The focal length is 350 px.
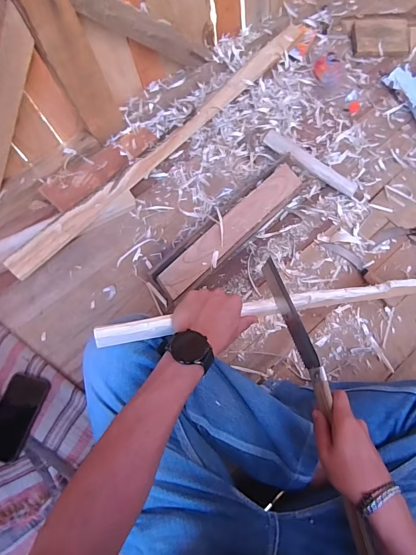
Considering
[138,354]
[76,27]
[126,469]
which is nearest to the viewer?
[126,469]

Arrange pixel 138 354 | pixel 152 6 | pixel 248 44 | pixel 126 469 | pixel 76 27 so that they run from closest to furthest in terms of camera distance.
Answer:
pixel 126 469
pixel 138 354
pixel 76 27
pixel 152 6
pixel 248 44

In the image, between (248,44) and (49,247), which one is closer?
(49,247)

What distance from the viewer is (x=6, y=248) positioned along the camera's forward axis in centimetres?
77.3

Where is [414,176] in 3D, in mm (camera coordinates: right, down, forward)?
(510, -248, 819)

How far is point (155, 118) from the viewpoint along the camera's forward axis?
0.904 m

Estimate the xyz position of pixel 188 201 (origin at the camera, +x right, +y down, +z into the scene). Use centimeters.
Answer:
(-4.1, -17.5, 83.5)

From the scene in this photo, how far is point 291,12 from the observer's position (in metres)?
0.999

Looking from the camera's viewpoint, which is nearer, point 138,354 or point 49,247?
point 138,354

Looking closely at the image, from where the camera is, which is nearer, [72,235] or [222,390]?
[222,390]

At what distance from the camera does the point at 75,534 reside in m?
0.305

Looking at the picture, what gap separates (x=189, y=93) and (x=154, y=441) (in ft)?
2.803

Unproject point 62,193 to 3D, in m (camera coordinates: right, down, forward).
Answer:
(-0.309, -0.180, 0.807)

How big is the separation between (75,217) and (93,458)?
0.540m

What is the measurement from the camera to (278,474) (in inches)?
20.33

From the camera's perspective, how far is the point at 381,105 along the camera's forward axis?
900mm

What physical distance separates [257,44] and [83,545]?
1106 mm

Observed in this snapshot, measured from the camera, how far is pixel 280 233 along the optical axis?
78.9cm

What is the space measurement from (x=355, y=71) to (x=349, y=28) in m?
0.137

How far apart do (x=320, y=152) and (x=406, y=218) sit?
266 mm

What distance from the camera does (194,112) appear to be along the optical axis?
878 millimetres

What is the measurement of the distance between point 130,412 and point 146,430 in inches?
1.08

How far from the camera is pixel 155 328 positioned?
18.21 inches
